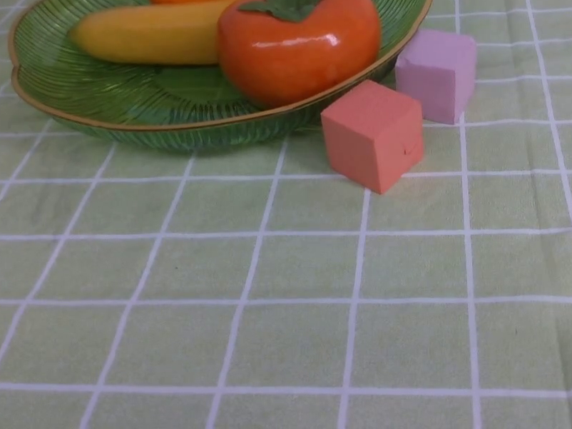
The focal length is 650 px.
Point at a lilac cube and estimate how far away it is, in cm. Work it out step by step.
Location: (438, 74)
Edge pixels: (427, 119), (443, 32)
Apparent size = sqrt((443 - 427)^2 + (119 - 32)^2) = 88 px
True size: about 4.8 cm
Distance from the camera = focal length * true size / apparent size = 650 * 4.8 / 88 = 35.5 cm
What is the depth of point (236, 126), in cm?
30.2
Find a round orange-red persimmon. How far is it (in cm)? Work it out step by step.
Location: (298, 44)
Edge pixels: (222, 69), (375, 10)
Apparent size = sqrt((375 - 222)^2 + (69 - 10)^2) = 164 px
True size: about 8.5 cm
Distance from the camera = focal length * true size / apparent size = 650 * 8.5 / 164 = 33.7 cm
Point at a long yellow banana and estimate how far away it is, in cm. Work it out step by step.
Location: (147, 33)
Edge pixels: (156, 4), (161, 64)
Apparent size = sqrt((161 - 156)^2 + (64 - 4)^2) = 60 px
True size: about 3.4 cm
Distance from the camera = focal length * true size / apparent size = 650 * 3.4 / 60 = 36.8 cm
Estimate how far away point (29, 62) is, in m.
0.37
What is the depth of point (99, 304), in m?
0.28
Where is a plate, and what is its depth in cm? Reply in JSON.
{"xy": [95, 93], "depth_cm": 38.6}
